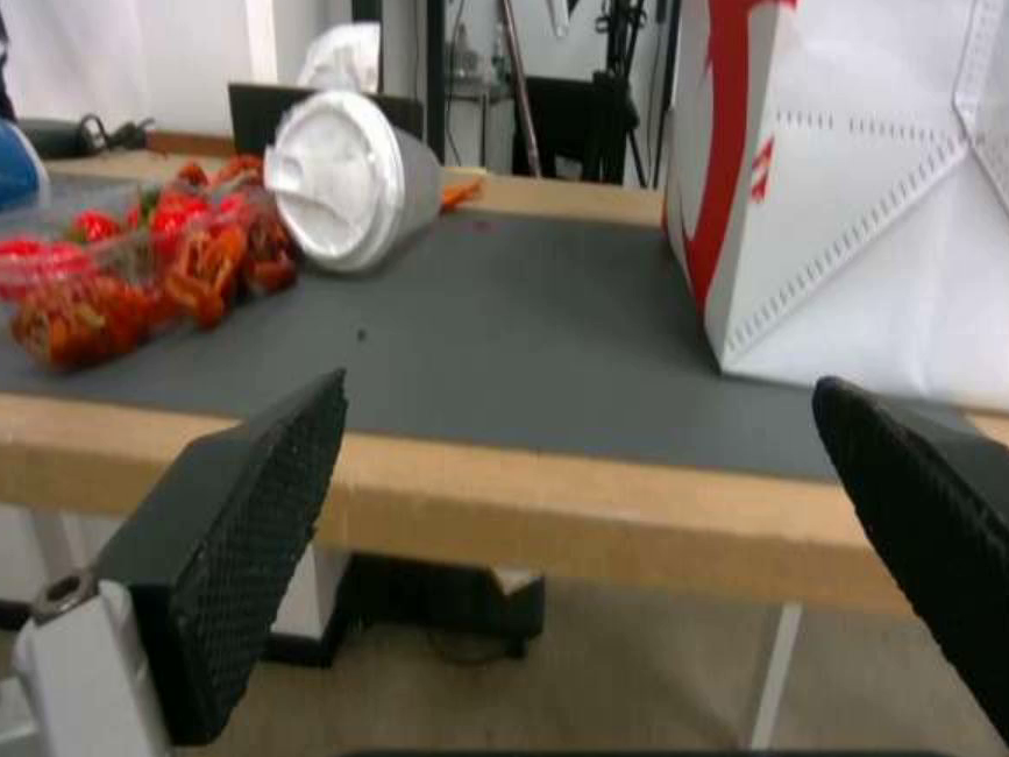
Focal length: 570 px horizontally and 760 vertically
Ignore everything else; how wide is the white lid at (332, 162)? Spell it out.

nine centimetres

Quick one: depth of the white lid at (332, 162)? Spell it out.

thirty-seven centimetres

